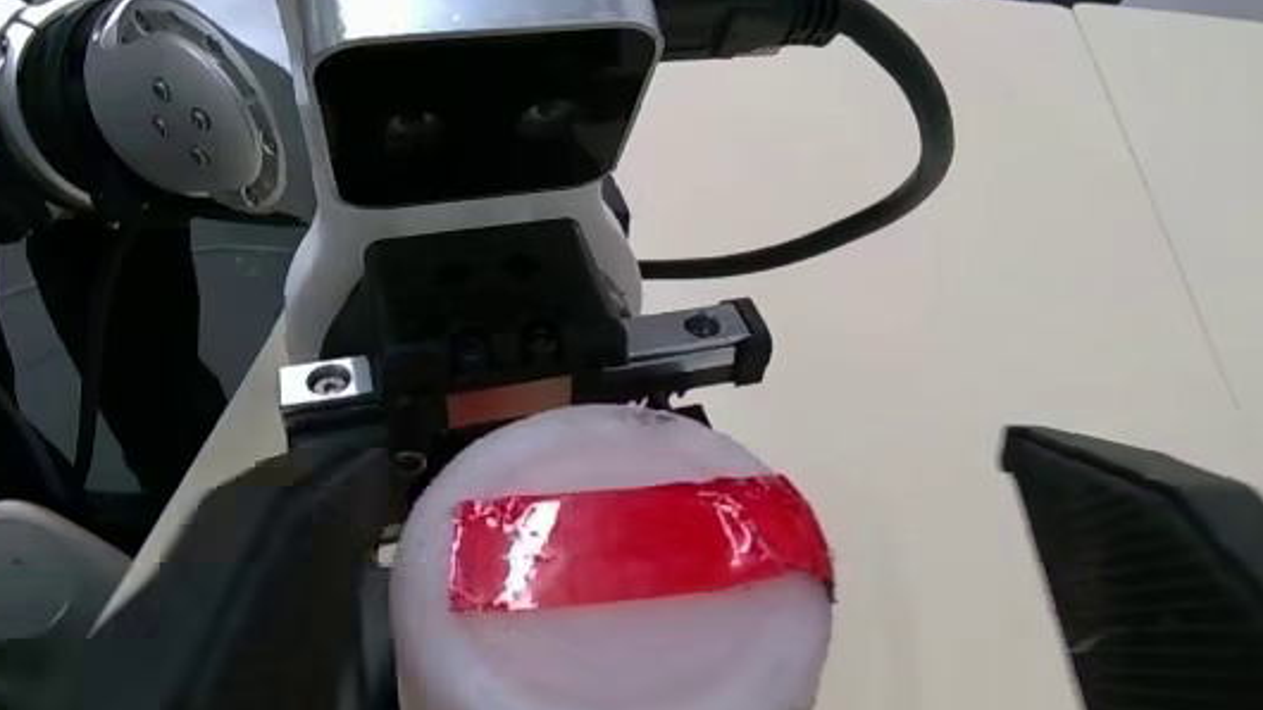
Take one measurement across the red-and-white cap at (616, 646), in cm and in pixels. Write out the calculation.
Physical size ≈ 4.0 cm
Edge pixels: (396, 646), (825, 646)
Size in pixels = 825 − 396 = 429 px
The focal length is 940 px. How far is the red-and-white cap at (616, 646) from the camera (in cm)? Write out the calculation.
Distance = focal length × physical size ÷ size in pixels = 940 × 4.0 ÷ 429 = 8.8 cm
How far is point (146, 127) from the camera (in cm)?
24.3
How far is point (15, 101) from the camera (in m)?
0.263
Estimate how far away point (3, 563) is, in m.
0.400
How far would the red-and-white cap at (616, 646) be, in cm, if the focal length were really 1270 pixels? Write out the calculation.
Distance = focal length × physical size ÷ size in pixels = 1270 × 4.0 ÷ 429 = 11.8 cm
